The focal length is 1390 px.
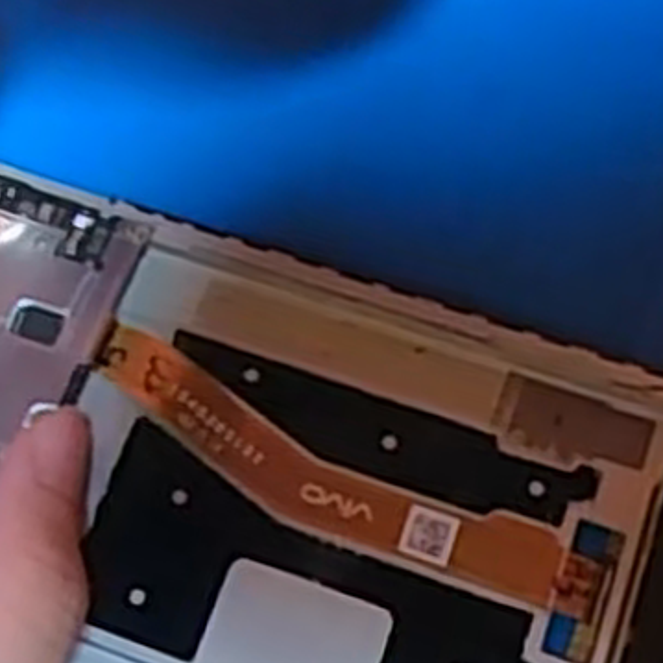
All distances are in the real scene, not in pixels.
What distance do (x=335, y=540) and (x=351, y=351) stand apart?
0.029 metres

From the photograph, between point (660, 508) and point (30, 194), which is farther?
point (30, 194)

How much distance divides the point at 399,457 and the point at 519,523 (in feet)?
0.064

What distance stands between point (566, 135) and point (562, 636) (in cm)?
8.5

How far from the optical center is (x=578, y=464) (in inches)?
8.05

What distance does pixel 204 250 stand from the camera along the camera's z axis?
0.217 meters

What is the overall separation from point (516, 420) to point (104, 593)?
0.213ft

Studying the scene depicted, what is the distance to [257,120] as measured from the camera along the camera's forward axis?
0.232m

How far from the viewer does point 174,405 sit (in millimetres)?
207

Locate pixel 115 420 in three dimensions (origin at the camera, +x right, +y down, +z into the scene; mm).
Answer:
(-32, 13, 207)

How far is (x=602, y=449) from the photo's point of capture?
0.674 feet

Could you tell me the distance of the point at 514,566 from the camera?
0.198m

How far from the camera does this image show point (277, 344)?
212 millimetres

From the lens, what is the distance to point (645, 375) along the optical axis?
0.207 meters

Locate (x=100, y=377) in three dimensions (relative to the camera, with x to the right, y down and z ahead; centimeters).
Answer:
(-3.5, 0.7, 21.0)

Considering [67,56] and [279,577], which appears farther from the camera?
[67,56]

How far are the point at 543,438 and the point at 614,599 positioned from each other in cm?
2.5

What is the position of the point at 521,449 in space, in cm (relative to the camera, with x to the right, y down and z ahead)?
(2.8, 1.7, 20.5)

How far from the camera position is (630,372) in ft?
0.679

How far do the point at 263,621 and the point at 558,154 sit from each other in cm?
9.3
